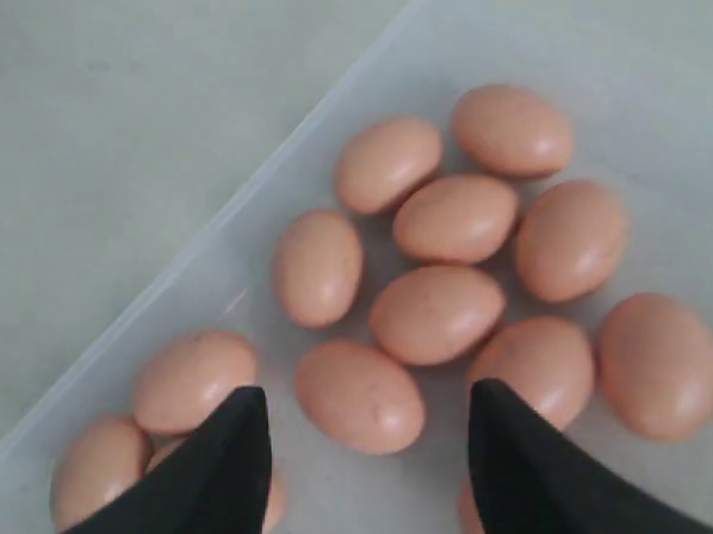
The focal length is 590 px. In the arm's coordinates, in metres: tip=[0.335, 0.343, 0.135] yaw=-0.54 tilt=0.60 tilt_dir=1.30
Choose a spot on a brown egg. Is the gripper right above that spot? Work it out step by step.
Brown egg: pixel (657, 351)
Going straight down, the gripper lands at: (413, 412)
Error right in the image ≈ 0.093 m
Error up in the image ≈ 0.024 m
Image right, in the arm's axes = (cos(yaw), sin(yaw)) = (cos(-0.54), sin(-0.54)) = (0.858, -0.514)
Image up, in the arm's axes = (-sin(yaw), cos(yaw)) = (0.514, 0.858)
Move = error right × image right + error up × image up = 0.093 × (0.858, -0.514) + 0.024 × (0.514, 0.858) = (0.092, -0.027) m
Goal = tip + move = (0.335, 0.343) + (0.092, -0.027) = (0.427, 0.316) m
Length of the move = √(0.092² + (-0.027)²) = 0.096 m
Lined up (within 0.02 m)? 0.096 ≥ 0.02, so no
